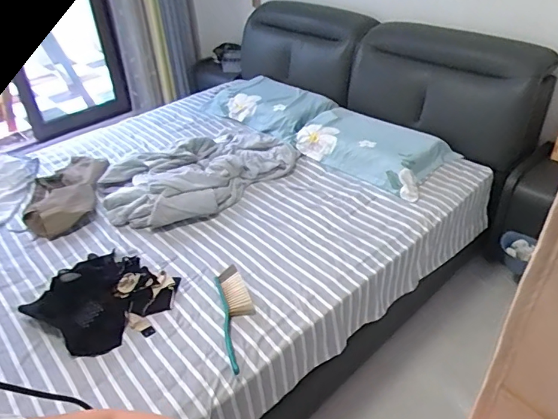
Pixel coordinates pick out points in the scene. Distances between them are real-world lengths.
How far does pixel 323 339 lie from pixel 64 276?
83.4 centimetres

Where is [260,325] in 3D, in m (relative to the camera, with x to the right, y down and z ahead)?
(-0.054, 0.342, 1.342)

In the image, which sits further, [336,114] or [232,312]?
[336,114]

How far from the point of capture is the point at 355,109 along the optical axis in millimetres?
2334

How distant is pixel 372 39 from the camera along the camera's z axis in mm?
2168

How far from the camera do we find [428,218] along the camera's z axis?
170.9cm

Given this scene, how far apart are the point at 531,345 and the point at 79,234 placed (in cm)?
187.2

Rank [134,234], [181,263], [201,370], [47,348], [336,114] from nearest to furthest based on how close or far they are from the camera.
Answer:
[201,370], [47,348], [181,263], [134,234], [336,114]

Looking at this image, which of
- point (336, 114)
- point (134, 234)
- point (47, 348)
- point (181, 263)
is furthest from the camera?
point (336, 114)

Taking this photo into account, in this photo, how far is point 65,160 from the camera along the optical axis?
2600mm

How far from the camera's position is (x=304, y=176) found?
203.4 cm

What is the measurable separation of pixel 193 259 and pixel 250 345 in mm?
459

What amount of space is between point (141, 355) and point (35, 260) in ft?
2.37

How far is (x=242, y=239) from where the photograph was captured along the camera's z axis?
171.5 centimetres

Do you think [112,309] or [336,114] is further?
[336,114]

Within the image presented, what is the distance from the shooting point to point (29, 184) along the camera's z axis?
2376 mm

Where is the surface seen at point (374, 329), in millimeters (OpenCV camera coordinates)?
(332, 417, 1590)

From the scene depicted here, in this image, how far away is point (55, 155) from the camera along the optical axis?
2.61 metres

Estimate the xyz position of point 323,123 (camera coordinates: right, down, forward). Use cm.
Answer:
(21.1, -40.7, 216.9)

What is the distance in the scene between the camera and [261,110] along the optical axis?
8.091 feet

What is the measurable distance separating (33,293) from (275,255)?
823mm

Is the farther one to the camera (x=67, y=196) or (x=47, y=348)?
(x=67, y=196)

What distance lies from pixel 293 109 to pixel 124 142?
1028 mm
